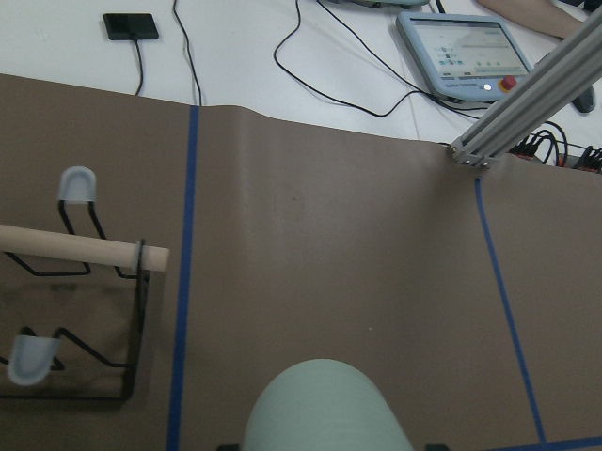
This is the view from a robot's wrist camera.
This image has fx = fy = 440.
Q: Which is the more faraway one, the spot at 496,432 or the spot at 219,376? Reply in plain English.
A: That's the spot at 496,432.
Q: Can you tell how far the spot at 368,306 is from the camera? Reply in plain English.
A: Maybe 48.2 cm.
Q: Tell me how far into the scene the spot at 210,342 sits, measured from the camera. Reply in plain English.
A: Around 41.0 cm.
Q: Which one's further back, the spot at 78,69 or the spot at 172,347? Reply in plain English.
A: It's the spot at 78,69.
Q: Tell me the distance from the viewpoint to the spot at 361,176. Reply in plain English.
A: It's 56.2 cm away.
